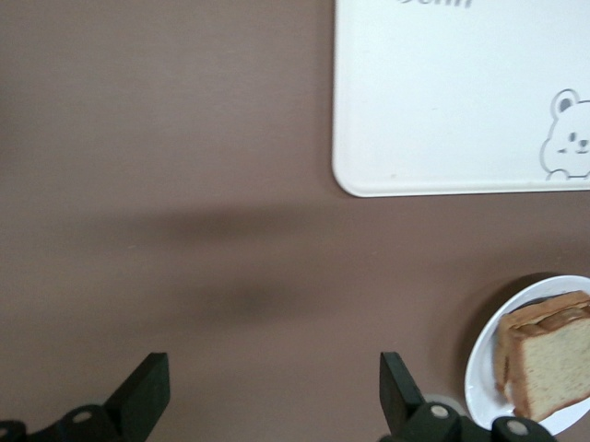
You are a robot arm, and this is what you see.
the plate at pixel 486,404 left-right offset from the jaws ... 0.240 metres right.
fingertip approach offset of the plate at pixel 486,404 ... 0.253 metres.
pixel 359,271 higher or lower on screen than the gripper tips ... Higher.
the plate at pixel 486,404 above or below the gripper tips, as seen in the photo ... Below.
